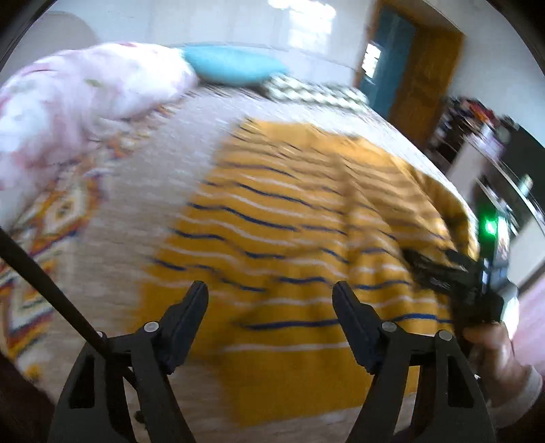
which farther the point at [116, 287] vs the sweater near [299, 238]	the sweater near [299, 238]
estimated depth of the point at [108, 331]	12.8 centimetres
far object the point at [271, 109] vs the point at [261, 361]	the point at [271, 109]
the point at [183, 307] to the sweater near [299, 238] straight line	16.9 centimetres
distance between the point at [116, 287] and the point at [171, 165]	21.6 centimetres
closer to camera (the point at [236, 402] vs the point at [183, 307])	the point at [183, 307]
